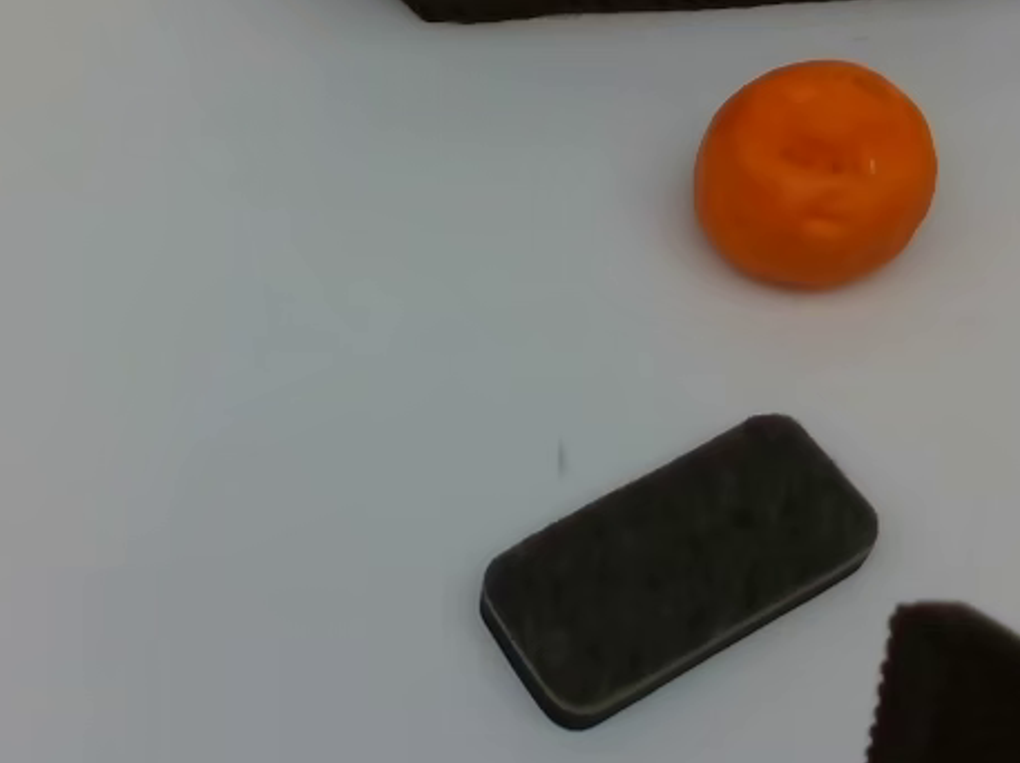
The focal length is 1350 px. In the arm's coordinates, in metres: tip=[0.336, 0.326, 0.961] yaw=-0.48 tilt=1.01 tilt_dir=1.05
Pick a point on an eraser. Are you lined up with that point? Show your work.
Eraser: pixel (681, 567)
Going straight down, the gripper lands: below the image
Error right in the image ≈ 0.096 m
Error up in the image ≈ 0.113 m
Image right, in the arm's axes = (cos(yaw), sin(yaw)) = (cos(-0.48), sin(-0.48)) = (0.887, -0.462)
Image up, in the arm's axes = (-sin(yaw), cos(yaw)) = (0.462, 0.887)
Move = error right * image right + error up * image up = 0.096 * (0.887, -0.462) + 0.113 * (0.462, 0.887) = (0.137, 0.056) m
New position = tip + move = (0.336, 0.326) + (0.137, 0.056) = (0.473, 0.382) m
Distance to move = sqrt(0.137^2 + 0.056^2) = 0.148 m
Lined up (within 0.02 m)? 0.148 >= 0.02, so no
